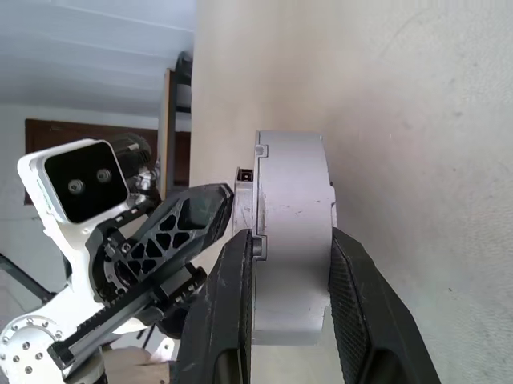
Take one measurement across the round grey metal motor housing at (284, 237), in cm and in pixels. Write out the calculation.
Actual size ~ 7.3 cm
Edge pixels: (284, 132), (284, 344)
Size in pixels = 344 - 132 = 212 px
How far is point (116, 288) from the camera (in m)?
0.155
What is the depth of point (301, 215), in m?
0.091
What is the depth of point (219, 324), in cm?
6.2
